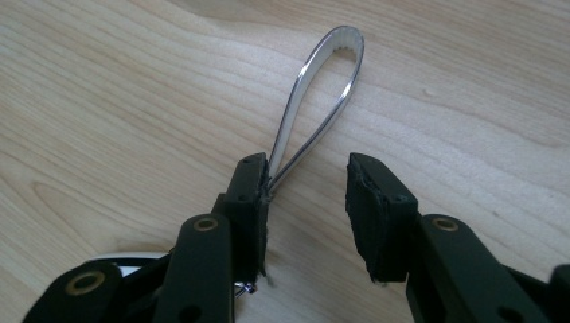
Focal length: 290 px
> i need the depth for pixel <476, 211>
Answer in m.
0.116 m.
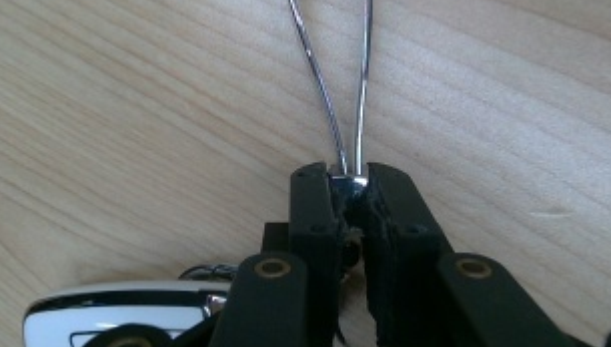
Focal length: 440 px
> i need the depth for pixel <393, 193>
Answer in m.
0.085 m.
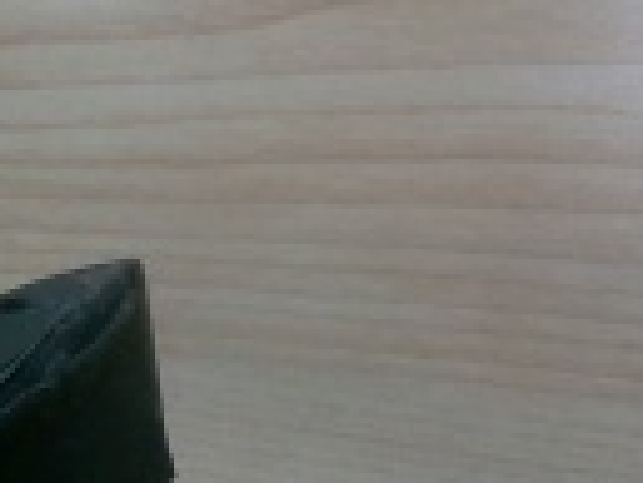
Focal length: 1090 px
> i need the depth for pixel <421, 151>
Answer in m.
0.164 m.
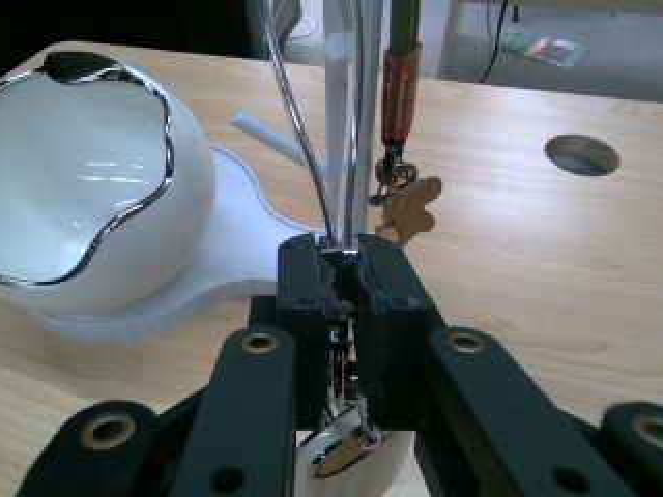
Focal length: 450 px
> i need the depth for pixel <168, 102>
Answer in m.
0.205 m.
